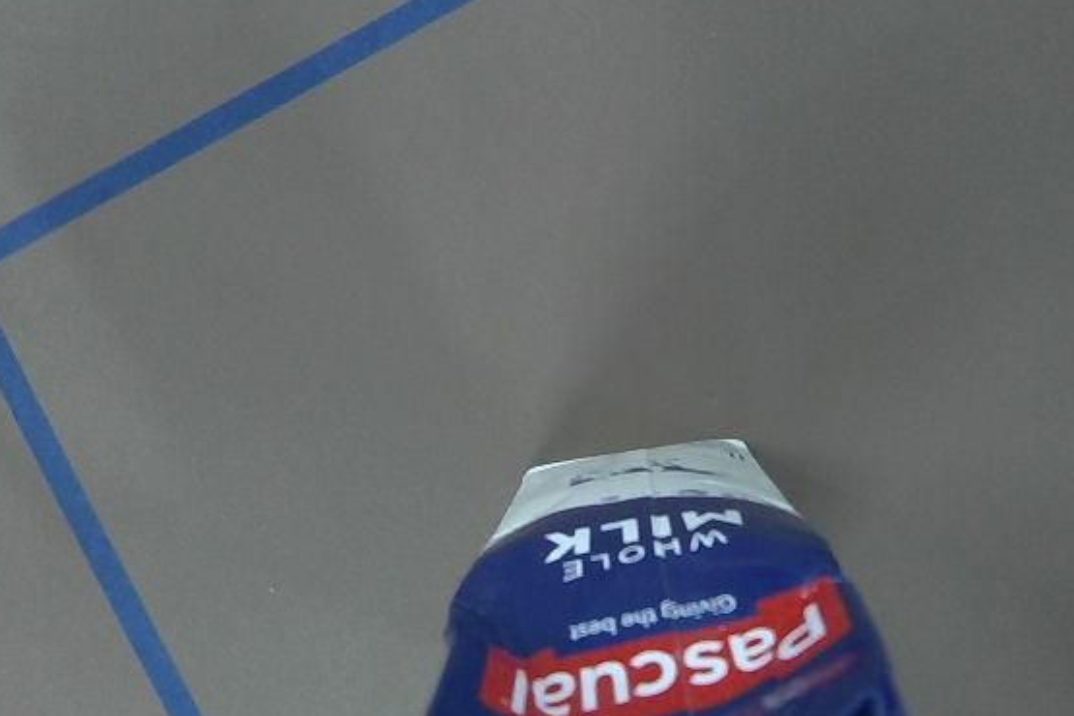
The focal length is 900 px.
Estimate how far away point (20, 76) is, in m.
0.30
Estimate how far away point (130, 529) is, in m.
0.30
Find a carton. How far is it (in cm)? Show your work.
Pixel: (672, 660)
Edges: (446, 626), (875, 626)
Size in the image = 875 - 446 = 429 px
Real size ≈ 7.3 cm
Distance = focal length * real size / size in the image = 900 * 7.3 / 429 = 15.3 cm
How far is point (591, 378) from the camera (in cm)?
29.6
